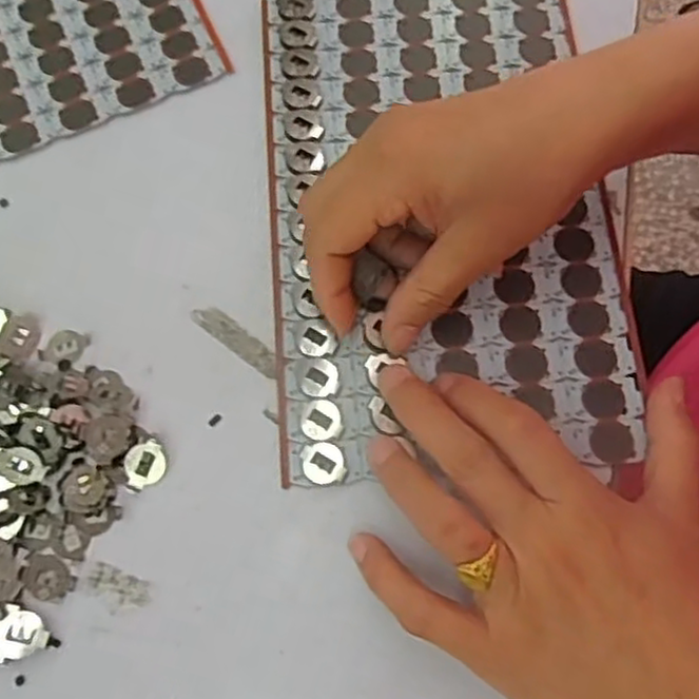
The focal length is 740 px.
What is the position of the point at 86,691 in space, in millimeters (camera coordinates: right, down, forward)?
(-100, 129, 287)

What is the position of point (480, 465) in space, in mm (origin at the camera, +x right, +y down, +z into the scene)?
(49, 43, 279)

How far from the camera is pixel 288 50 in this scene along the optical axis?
1.209 feet

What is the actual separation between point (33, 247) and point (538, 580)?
0.260 m

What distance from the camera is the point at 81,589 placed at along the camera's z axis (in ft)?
0.980

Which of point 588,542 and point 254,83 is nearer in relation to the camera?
point 588,542

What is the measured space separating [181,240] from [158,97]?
81 mm

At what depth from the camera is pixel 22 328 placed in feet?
1.084

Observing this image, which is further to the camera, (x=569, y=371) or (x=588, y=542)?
(x=569, y=371)

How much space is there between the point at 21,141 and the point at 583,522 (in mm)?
308

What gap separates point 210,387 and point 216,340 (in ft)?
0.072

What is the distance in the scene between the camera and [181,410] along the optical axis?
0.321 metres

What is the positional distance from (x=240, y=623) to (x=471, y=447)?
114 mm

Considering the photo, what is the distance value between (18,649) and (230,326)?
5.95 inches

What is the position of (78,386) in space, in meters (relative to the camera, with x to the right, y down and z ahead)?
(-0.118, 0.016, 0.323)

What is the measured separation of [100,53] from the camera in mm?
372

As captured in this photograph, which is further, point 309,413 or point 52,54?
point 52,54

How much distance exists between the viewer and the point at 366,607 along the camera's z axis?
296 mm

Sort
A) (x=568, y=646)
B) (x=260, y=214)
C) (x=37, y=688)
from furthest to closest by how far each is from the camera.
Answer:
(x=260, y=214)
(x=37, y=688)
(x=568, y=646)

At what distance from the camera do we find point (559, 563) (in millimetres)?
267

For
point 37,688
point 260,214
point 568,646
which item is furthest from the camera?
point 260,214

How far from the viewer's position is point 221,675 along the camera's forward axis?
28.9 cm

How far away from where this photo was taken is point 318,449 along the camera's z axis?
0.310m
